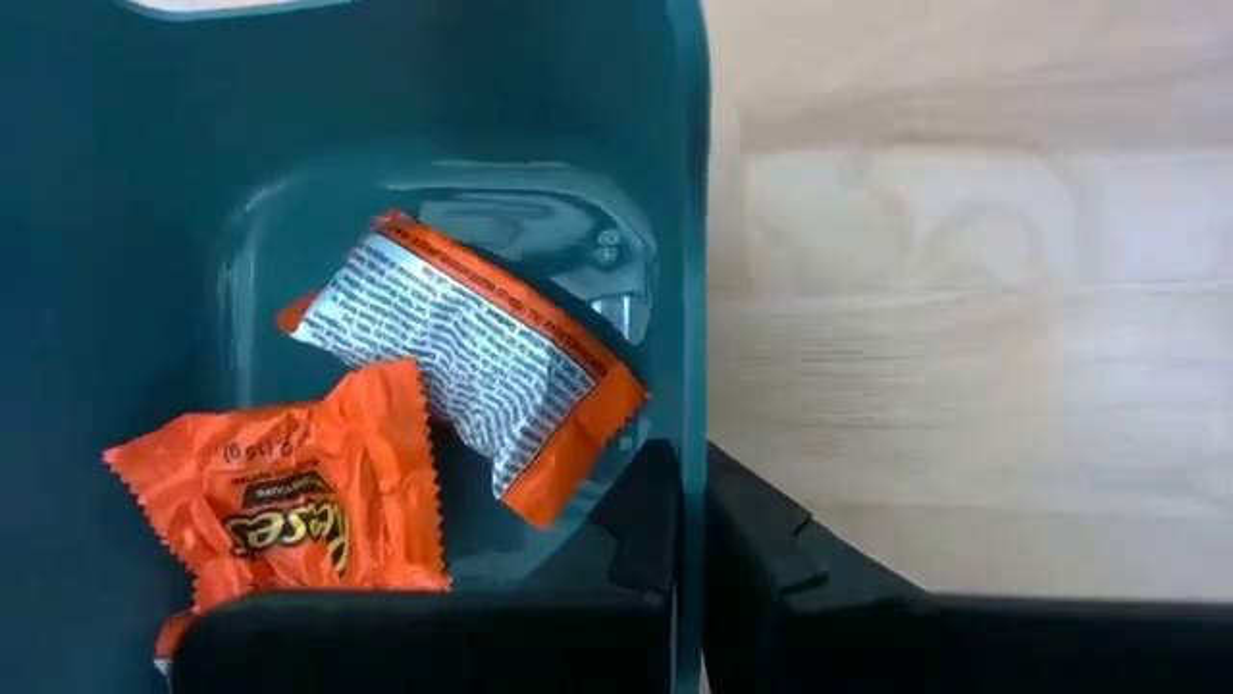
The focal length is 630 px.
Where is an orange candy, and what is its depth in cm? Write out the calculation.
Pixel: (270, 511)
Edges: (161, 540), (434, 470)
Span in the image = √((434 − 161)² + (540 − 470)²) = 282 px
Physical span ≈ 6.5 cm
Depth = focal length × physical span ÷ span in the image = 630 × 6.5 ÷ 282 = 14.5 cm
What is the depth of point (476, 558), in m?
0.15
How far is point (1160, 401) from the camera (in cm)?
12.1
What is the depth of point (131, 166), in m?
0.15
